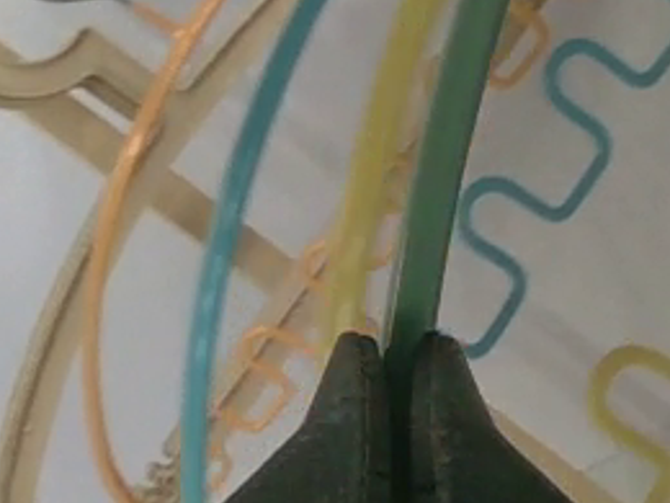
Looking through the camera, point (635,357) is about 77.8 cm away.
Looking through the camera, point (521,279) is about 73.0 cm away.
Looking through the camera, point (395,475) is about 10.4 cm away.
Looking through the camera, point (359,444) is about 10.3 cm away.
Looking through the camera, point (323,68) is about 67.4 cm away.
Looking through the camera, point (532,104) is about 66.8 cm away.
